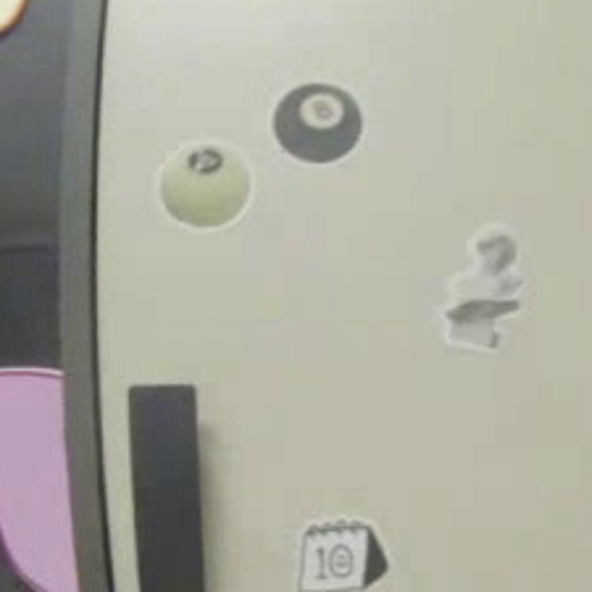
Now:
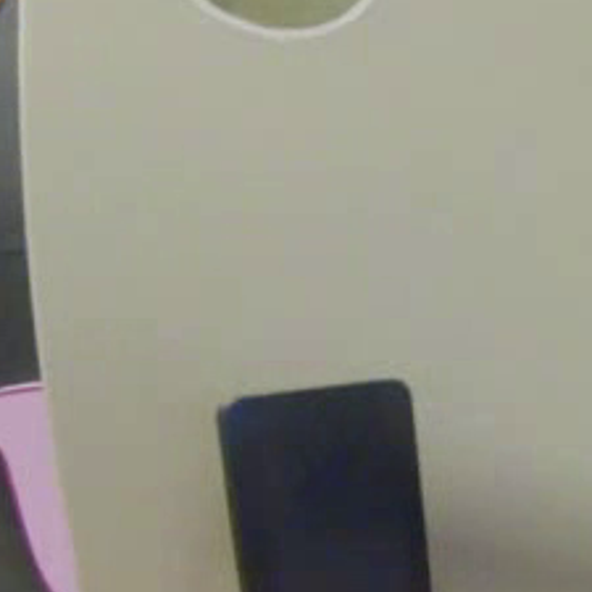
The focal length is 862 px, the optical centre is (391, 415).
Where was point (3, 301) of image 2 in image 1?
out of view
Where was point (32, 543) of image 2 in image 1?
out of view
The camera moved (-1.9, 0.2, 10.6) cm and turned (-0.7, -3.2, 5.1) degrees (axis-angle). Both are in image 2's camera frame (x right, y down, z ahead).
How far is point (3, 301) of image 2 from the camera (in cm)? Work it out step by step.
Same point in image 1: out of view, so can't triangulate
Depth ≈ 74.9 cm
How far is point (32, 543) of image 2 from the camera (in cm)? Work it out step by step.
Same point in image 1: out of view, so can't triangulate
Depth ≈ 77.0 cm
